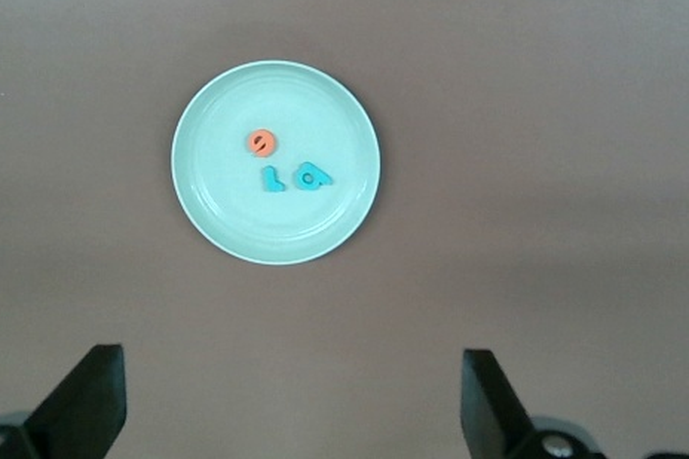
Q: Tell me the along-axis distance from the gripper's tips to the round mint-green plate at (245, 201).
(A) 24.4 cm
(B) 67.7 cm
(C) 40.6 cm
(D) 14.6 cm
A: (C) 40.6 cm
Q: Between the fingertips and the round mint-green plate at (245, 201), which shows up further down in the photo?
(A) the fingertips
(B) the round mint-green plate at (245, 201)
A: (A) the fingertips
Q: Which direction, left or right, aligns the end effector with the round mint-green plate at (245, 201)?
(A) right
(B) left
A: (B) left
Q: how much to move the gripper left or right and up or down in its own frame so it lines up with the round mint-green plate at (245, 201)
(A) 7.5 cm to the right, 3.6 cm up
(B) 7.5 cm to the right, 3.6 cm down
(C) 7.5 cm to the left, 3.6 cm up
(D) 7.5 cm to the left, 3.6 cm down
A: (D) 7.5 cm to the left, 3.6 cm down
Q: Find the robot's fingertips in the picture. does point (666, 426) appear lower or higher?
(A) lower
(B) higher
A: (A) lower
